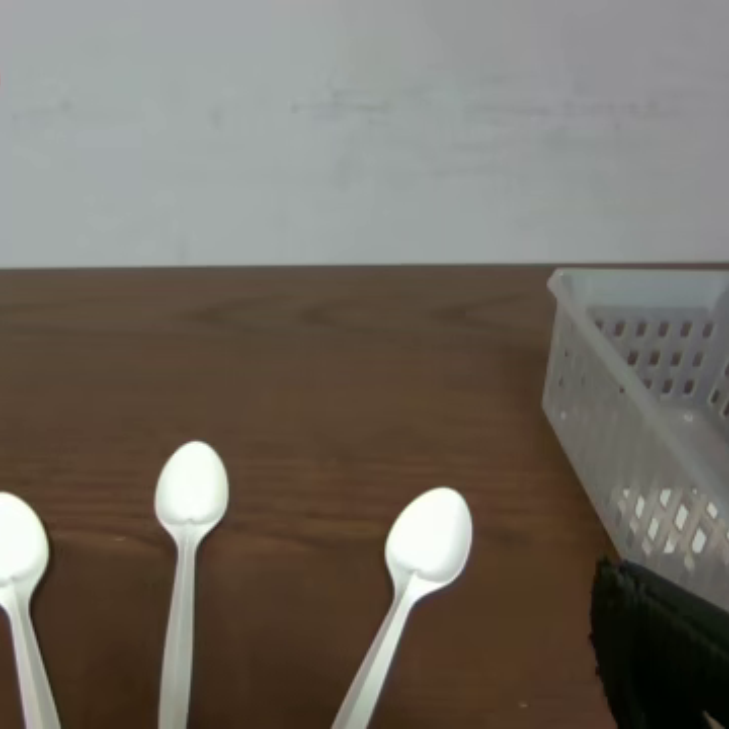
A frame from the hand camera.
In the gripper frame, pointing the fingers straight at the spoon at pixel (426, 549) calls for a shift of 7.1 cm to the right and 14.2 cm down.
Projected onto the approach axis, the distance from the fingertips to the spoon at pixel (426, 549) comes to 17.1 cm.
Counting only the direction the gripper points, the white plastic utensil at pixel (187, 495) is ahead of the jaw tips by 20.4 cm.
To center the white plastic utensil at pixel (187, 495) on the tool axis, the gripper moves 4.6 cm to the left and 13.6 cm down.
